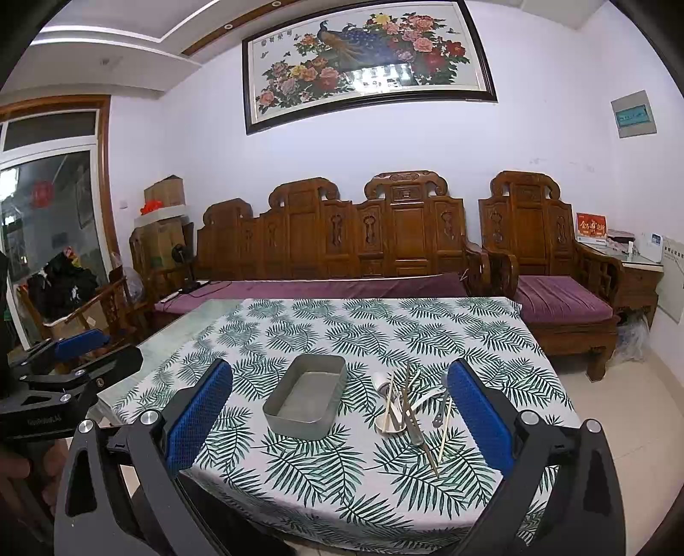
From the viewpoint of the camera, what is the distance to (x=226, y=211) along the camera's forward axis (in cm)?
194.9

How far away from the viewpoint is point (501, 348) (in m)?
0.592

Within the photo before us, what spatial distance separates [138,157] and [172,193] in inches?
25.43

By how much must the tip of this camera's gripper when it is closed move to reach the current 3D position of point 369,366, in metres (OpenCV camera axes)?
(0.070, 0.154, 0.495)

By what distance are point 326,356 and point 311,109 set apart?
5.564 feet

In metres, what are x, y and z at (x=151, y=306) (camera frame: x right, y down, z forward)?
(-1.466, 0.134, 1.658)

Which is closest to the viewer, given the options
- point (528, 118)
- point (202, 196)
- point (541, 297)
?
point (541, 297)

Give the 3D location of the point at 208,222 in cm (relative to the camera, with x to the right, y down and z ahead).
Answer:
(-114.2, -57.4, 202.2)

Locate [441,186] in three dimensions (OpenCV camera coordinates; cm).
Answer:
(61.8, -62.6, 145.0)

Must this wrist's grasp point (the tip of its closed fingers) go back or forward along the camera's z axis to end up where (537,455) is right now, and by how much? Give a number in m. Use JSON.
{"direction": "back", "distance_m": 0.079}

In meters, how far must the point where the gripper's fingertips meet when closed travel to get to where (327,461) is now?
0.353

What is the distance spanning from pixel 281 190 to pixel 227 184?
55.4cm

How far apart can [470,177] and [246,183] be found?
1.629 meters

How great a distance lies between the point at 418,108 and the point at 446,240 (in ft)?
2.911

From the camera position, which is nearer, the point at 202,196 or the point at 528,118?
the point at 528,118

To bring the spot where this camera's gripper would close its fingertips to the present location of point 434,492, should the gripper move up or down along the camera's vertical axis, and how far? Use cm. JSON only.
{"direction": "down", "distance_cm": 26.6}

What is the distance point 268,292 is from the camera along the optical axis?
1.591m

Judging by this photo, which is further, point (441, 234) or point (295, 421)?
point (441, 234)

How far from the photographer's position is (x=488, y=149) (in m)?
1.301

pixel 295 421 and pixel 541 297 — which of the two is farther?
pixel 541 297

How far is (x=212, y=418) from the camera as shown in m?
0.091

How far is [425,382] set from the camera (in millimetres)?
537

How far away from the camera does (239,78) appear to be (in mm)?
1545

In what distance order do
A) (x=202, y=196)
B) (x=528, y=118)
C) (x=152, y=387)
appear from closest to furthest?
1. (x=152, y=387)
2. (x=528, y=118)
3. (x=202, y=196)

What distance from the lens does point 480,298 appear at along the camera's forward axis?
2.940 feet

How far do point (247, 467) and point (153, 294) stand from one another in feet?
5.997

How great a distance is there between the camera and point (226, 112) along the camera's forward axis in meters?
1.682
